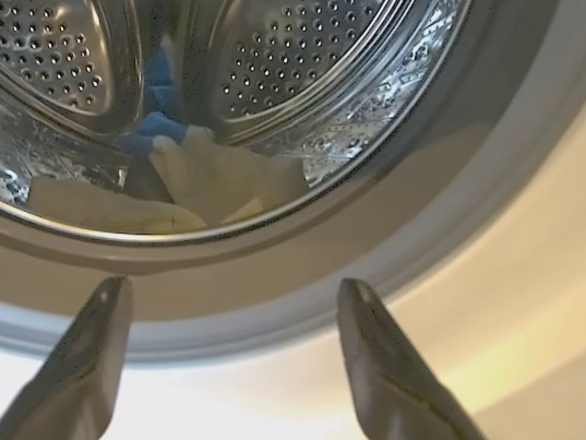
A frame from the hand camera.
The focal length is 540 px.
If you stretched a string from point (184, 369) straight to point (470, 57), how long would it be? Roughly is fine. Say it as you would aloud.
Seven inches
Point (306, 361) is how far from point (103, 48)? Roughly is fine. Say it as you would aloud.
Fourteen inches
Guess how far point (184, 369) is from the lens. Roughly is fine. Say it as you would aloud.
Ten inches
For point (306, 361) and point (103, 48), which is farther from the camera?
Point (103, 48)
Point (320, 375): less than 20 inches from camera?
Yes
